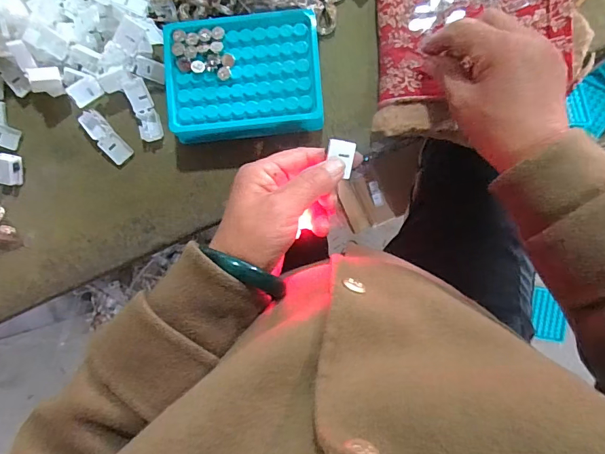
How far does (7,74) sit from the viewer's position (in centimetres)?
36.4

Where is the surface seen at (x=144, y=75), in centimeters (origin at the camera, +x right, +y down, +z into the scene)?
(-14.4, -13.8, 36.4)

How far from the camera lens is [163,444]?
0.166m

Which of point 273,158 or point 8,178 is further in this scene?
point 8,178

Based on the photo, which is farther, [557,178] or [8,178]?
[8,178]

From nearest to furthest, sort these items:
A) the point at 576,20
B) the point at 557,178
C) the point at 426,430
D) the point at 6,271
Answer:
the point at 426,430 < the point at 557,178 < the point at 576,20 < the point at 6,271

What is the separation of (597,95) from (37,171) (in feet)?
3.079

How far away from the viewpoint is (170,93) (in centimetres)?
33.4

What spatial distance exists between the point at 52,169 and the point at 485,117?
0.371 meters

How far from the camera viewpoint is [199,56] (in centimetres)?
33.2

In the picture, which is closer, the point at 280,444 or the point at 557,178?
the point at 280,444

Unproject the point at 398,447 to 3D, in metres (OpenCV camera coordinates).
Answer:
(0.040, 0.092, 0.166)

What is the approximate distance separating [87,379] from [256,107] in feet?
0.772

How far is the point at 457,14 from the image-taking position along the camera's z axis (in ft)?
1.117

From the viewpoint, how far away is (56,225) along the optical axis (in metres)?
0.364

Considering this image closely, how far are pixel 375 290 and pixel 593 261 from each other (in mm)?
134

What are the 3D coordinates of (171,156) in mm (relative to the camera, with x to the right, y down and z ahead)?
(-120, -65, 366)

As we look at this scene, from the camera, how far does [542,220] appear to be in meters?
0.259

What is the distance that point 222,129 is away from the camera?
0.340 meters

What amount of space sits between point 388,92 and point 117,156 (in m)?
0.250

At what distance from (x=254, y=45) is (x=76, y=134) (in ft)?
0.607

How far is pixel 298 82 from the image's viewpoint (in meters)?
0.333

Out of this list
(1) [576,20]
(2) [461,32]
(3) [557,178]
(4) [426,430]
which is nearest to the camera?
(4) [426,430]
